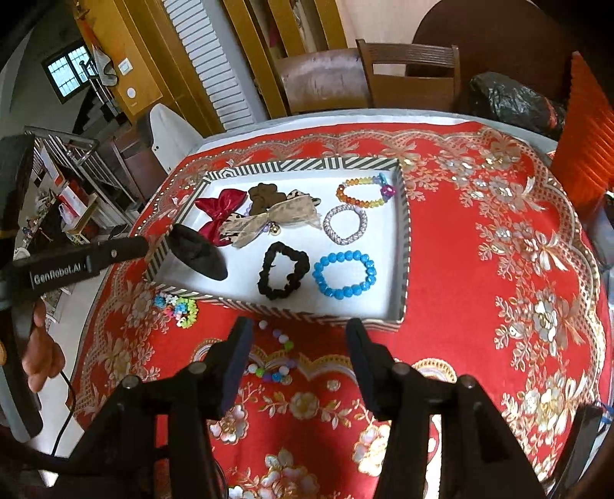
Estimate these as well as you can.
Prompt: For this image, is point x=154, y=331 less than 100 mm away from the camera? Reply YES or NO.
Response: NO

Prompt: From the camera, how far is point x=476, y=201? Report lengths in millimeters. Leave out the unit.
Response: 252

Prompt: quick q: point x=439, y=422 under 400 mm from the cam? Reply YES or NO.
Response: YES

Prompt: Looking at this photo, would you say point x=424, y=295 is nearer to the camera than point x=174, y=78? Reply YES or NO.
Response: YES

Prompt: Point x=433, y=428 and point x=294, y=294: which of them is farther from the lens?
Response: point x=294, y=294

